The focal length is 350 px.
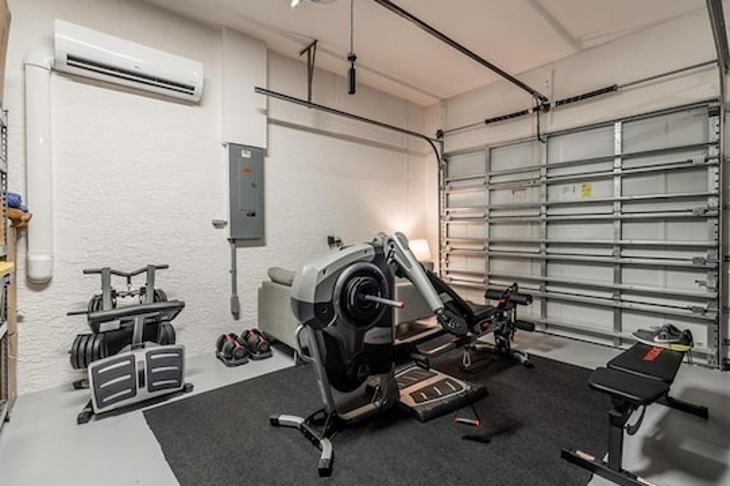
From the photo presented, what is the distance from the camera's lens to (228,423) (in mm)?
2357

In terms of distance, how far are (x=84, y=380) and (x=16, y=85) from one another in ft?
7.62

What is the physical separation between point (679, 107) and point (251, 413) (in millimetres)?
4564

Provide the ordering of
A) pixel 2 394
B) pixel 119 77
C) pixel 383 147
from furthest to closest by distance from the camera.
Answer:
pixel 383 147, pixel 119 77, pixel 2 394

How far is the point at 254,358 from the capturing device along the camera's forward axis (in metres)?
3.46

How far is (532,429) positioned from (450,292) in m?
0.98

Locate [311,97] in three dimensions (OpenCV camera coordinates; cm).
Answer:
(-64, -175, 422)

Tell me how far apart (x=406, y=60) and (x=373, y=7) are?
3.59ft

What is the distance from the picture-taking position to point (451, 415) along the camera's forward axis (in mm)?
2393

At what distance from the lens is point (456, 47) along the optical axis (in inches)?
138

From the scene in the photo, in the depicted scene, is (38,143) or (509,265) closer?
(38,143)

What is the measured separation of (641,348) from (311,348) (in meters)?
2.13

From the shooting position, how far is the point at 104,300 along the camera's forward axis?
8.80ft

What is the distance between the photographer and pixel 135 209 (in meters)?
3.23

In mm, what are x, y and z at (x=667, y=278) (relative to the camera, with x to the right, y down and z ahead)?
(3002, 353, 3389)

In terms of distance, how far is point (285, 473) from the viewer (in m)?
1.87

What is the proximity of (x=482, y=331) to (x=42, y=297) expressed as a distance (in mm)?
3498

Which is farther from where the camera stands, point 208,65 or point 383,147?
point 383,147

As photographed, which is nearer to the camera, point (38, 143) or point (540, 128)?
point (38, 143)

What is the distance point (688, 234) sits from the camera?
3241 mm

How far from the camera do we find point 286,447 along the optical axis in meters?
2.09

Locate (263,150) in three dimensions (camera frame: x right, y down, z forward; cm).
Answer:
(-112, -103, 393)

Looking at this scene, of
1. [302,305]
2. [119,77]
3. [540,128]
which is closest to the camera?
[302,305]
